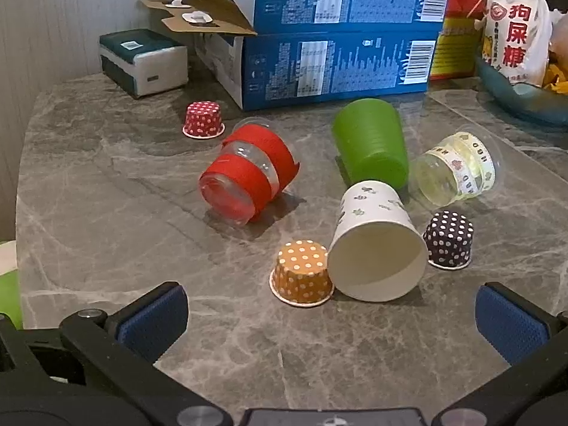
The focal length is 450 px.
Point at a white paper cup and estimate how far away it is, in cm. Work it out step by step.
Pixel: (378, 255)
Edges: (335, 231), (427, 255)
Size in the image = sqrt((427 - 335)**2 + (255 - 231)**2) = 95 px
Actual size ~ 6.6 cm
Depth = focal length * actual size / size in the image = 450 * 6.6 / 95 = 31.3 cm
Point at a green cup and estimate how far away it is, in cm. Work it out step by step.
Pixel: (368, 133)
Edges: (338, 151), (403, 139)
Size in the image = sqrt((403 - 338)**2 + (151 - 139)**2) = 66 px
Actual size ~ 6.3 cm
Depth = focal length * actual size / size in the image = 450 * 6.3 / 66 = 43.0 cm
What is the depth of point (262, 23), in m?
0.486
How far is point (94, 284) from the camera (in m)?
0.295
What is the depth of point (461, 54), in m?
0.730
